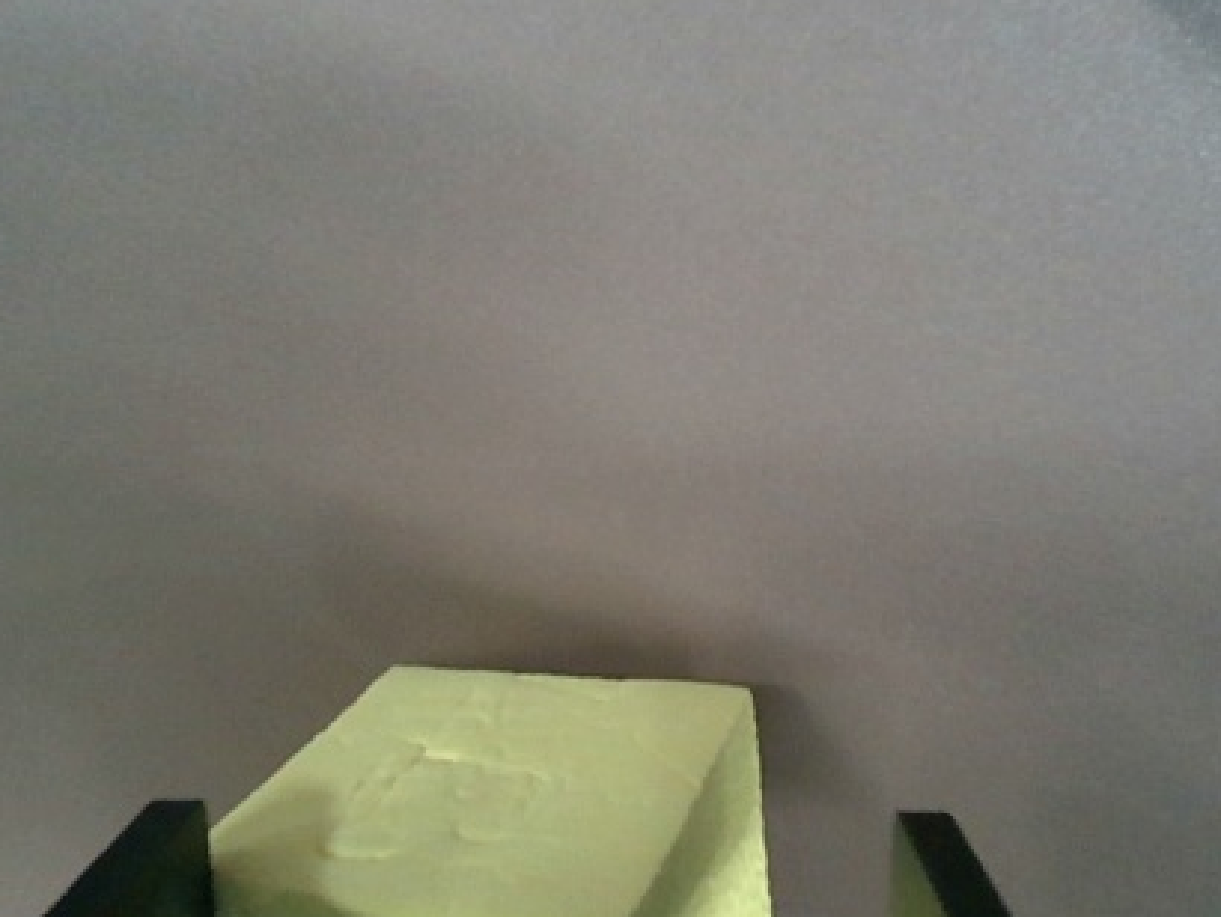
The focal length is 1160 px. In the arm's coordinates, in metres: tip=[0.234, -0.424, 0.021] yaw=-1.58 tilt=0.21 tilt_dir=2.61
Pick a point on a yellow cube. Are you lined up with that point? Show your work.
Yellow cube: pixel (516, 897)
Going straight down, the gripper lands at: (556, 868)
Offset right in the image ≈ 0.000 m
Offset up in the image ≈ 0.015 m (measured parallel to the ground, though from here the point appears below the landing spot)
Image right, in the arm's axes = (cos(yaw), sin(yaw)) = (cos(-1.58), sin(-1.58)) = (-0.009, -1.000)
Image up, in the arm's axes = (-sin(yaw), cos(yaw)) = (1.000, -0.009)
Move = offset right * image right + offset up * image up = 0.000 * (-0.009, -1.000) + 0.015 * (1.000, -0.009) = (0.015, 0.000) m
Target = tip + move = (0.234, -0.424) + (0.015, 0.000) = (0.249, -0.424) m
Length of the move = sqrt(0.015^2 + 0.000^2) = 0.015 m
Lined up (within 0.02 m)? 0.015 < 0.02, so yes
